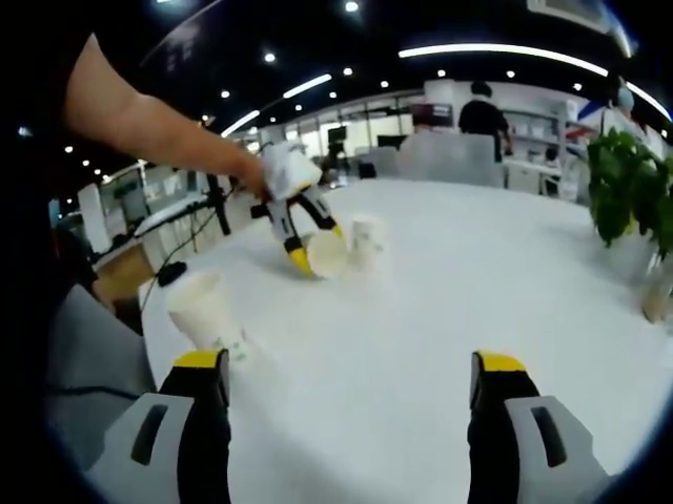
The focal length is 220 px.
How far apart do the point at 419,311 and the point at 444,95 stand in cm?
531.4

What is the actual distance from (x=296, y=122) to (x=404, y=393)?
6.17 m

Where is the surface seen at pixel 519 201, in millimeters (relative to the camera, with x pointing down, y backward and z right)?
(-206, -640, 648)

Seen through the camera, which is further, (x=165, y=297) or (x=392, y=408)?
(x=165, y=297)

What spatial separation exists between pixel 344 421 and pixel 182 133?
0.40 meters

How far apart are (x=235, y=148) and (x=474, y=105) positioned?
2.43m

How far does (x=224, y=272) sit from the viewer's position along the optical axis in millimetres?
435

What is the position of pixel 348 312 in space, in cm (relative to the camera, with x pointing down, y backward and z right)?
(7.5, -28.6, 0.1)

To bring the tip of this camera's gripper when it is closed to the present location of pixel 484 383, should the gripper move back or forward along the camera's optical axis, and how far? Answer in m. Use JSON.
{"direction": "back", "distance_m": 0.060}

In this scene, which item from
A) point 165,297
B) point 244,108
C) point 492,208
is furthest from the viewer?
point 244,108

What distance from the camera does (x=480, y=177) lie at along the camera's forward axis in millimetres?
902

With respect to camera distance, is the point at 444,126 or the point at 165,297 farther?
the point at 444,126

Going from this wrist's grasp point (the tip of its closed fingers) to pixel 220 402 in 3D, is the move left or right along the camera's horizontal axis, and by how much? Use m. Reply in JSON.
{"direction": "left", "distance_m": 0.068}

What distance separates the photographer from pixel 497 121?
61.94 inches

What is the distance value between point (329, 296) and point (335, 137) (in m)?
4.93

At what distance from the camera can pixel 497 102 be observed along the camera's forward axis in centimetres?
296.3

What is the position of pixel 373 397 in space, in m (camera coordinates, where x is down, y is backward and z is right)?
(0.130, -0.173, 0.024)

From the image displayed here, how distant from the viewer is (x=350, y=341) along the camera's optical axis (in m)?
0.24

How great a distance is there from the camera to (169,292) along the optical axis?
0.39 m

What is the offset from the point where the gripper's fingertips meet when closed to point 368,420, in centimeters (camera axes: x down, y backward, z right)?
(8.6, -2.5, 0.6)

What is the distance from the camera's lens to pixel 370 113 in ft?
16.09

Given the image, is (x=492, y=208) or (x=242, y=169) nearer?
(x=242, y=169)

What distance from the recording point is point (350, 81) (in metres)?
4.06

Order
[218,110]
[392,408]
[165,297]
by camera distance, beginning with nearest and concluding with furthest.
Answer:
1. [392,408]
2. [165,297]
3. [218,110]

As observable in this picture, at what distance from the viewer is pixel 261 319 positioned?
0.954 feet

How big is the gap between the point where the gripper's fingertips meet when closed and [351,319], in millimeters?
148

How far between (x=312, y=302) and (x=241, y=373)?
14.3 cm
